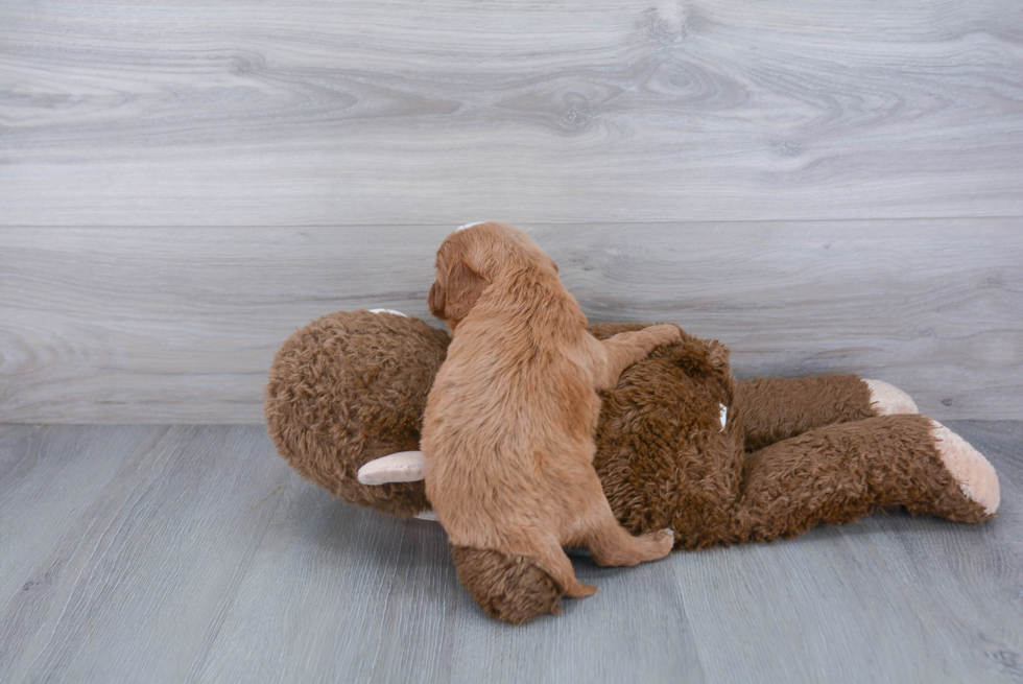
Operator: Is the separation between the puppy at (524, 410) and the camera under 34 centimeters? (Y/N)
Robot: N
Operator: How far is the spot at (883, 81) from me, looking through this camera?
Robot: About 78.3 centimeters
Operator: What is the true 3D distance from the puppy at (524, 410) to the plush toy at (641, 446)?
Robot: About 11.7 centimeters
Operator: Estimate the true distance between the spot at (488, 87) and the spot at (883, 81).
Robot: About 33.5 centimeters
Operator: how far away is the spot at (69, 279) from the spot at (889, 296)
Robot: About 76.6 centimeters
